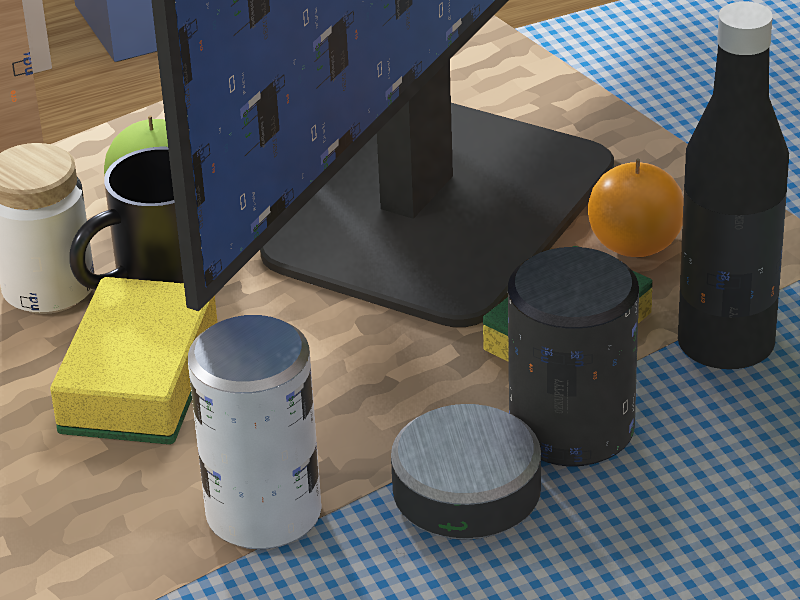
In this picture, how far from the camera is the can at (574, 353)? Roughly is fine. Spell it out.
One hundred thirty-three centimetres.
How far does the monitor at (312, 110) lie from the point of view of this shot? Roughly is fine. Spell it out.
One hundred thirty-eight centimetres.
Find the distance between the bottle at (734, 204) and pixel (370, 79). Roughly is fine. Spell it out.
Twenty-three centimetres.
Give the depth of the sponge at (130, 363) relative to the camera. Roughly is fine. Spell it out.
One hundred forty-two centimetres.
What is the distance between pixel (243, 294) and pixel (357, 288), measured point to point? Roughly is fine. Spell it out.
Seven centimetres.
Give me the depth of the bottle at (734, 204). Roughly is fine. Spell it out.
One hundred thirty-eight centimetres.
